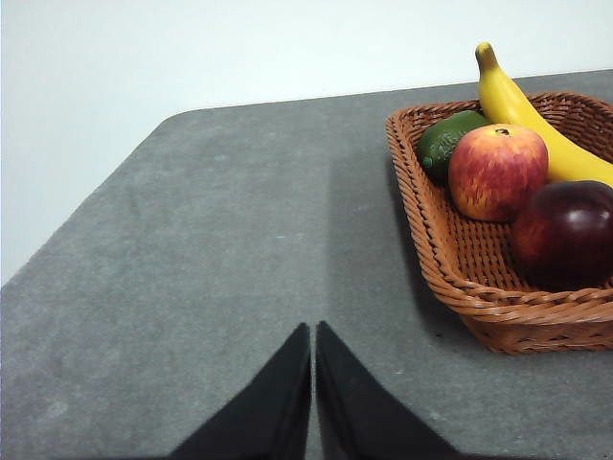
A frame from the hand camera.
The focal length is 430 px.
Tell me the distance from the viewpoint to the green fruit. (in m) Digits only. Answer 'missing' if you can't see it. -> 0.368
What depth does the camera see point 96,323 at, in m? Digits only. -> 0.311
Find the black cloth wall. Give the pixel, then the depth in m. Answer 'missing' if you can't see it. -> missing
